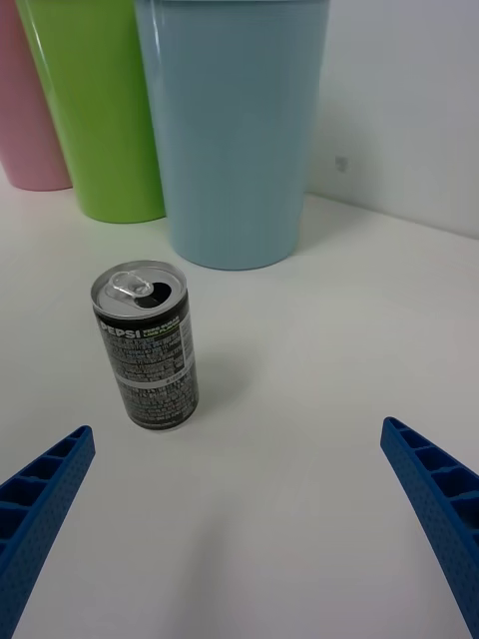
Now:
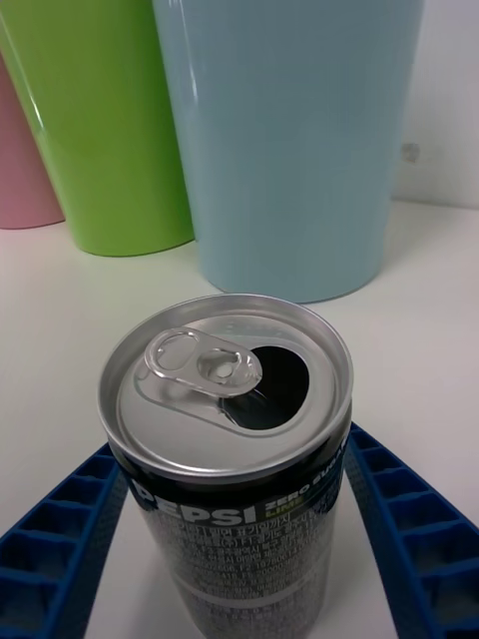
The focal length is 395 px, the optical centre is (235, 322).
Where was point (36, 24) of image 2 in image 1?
[65, 58]
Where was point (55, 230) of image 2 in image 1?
[64, 194]
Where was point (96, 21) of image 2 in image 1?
[106, 59]
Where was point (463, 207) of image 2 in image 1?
[376, 209]
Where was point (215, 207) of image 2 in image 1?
[177, 198]
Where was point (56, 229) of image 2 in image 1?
[65, 194]
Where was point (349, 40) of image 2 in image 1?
[259, 110]
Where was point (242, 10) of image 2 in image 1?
[194, 87]
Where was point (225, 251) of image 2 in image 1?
[183, 228]
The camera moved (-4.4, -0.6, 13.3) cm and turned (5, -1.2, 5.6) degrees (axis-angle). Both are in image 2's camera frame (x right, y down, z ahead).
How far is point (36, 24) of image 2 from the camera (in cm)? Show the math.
Same point in image 1: (65, 58)
Lens distortion: too large to triangulate
Depth by eye ≈ 24.9 cm
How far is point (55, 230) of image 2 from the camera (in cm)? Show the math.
Same point in image 1: (64, 194)
Lens distortion: small
Corrected for the turn = (64, 194) rotated by (-5, 1.2, -5.6) degrees = (68, 248)
Shift in y = 248 − 230 = 18 px
Pixels from centre = 248 − 322 = -74 px
Depth = (focal length × move down − pixels from centre × move ahead) ÷ shift = (395 × (-0.6) − (-74) × 13.3) ÷ 18 = (-237 − (-984.2)) ÷ 18 = 747.2 ÷ 18 = 41.5 cm
